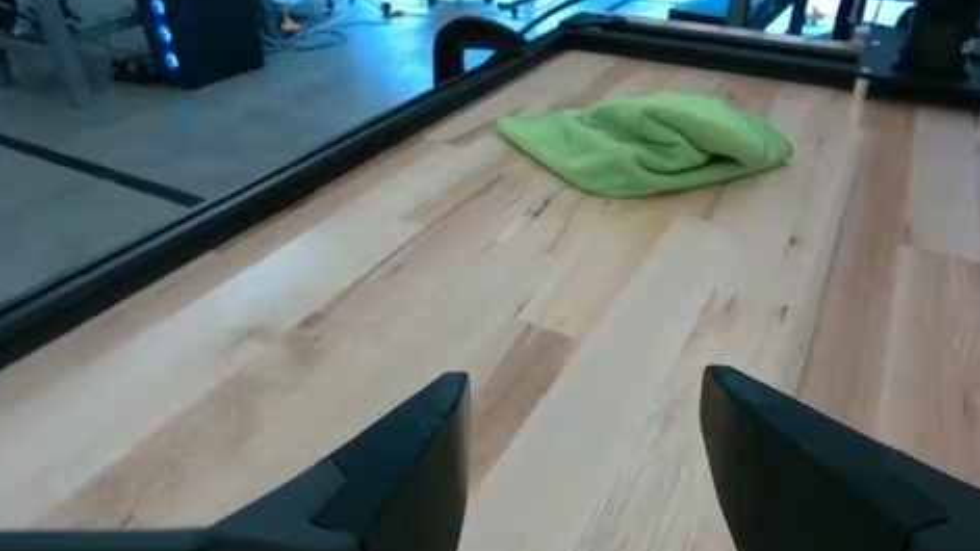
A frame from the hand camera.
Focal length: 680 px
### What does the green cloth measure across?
About 6.5 cm.

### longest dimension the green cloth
About 16.9 cm.

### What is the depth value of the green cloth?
About 44.6 cm.

